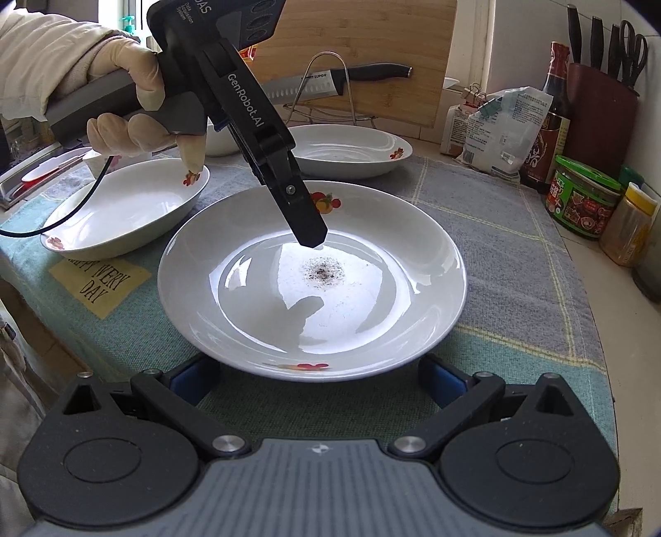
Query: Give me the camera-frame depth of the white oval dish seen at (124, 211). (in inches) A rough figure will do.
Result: approximately 10 inches
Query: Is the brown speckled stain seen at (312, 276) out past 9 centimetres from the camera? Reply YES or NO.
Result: YES
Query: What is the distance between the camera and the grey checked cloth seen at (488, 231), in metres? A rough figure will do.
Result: approximately 0.27 metres
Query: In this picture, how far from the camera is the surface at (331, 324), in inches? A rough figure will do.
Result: approximately 6 inches
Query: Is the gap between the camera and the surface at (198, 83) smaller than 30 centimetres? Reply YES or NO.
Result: YES
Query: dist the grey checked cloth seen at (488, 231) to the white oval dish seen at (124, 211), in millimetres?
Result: approximately 368 millimetres
